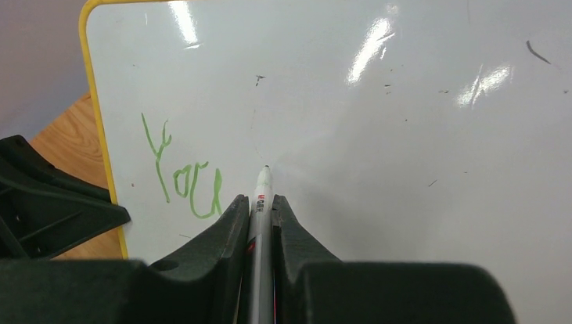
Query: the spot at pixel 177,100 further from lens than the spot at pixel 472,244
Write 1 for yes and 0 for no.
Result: 1
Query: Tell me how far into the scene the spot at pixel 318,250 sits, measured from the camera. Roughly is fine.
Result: 87 mm
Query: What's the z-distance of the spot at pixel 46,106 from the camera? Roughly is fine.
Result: 576 mm
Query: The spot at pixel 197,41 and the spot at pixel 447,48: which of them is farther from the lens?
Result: the spot at pixel 197,41
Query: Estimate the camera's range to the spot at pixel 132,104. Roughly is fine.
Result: 233 mm
